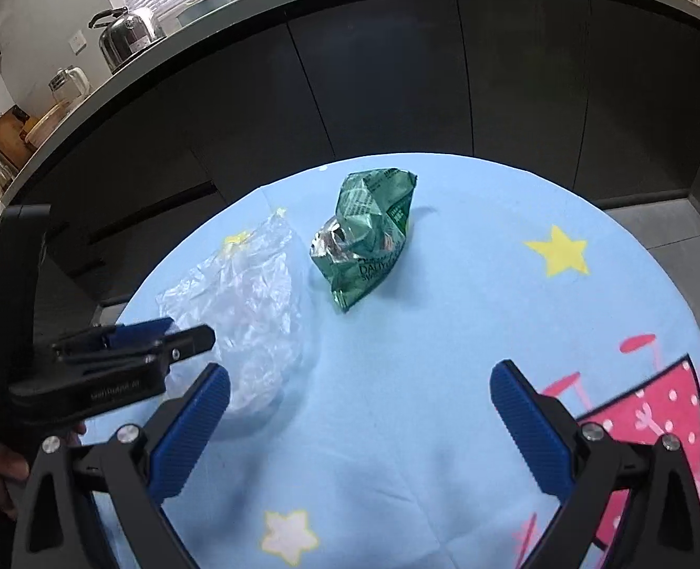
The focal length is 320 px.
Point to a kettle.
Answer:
(124, 36)

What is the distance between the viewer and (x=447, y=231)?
24.4 cm

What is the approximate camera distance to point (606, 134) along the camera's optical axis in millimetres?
615

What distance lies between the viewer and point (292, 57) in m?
0.53

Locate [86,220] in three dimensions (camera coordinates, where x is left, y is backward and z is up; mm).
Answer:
(943, -850, 214)

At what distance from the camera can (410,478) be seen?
15.2 cm

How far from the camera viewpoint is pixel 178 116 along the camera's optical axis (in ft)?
2.03

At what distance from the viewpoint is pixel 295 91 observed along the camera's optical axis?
0.60 metres

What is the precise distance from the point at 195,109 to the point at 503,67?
0.70 m

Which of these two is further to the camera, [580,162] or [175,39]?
[580,162]

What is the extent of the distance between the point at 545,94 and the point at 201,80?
79.2 centimetres

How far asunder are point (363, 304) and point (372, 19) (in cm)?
57.8

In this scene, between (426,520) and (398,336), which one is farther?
(398,336)

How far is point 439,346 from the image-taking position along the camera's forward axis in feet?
0.64

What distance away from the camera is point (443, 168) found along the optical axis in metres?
0.29

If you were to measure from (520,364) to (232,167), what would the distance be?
30.92 inches

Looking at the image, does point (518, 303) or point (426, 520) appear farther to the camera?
point (518, 303)

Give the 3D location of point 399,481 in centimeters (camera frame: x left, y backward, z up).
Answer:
(-2.6, -15.3, -10.9)

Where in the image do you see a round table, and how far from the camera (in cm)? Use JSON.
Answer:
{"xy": [466, 423], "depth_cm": 16.1}
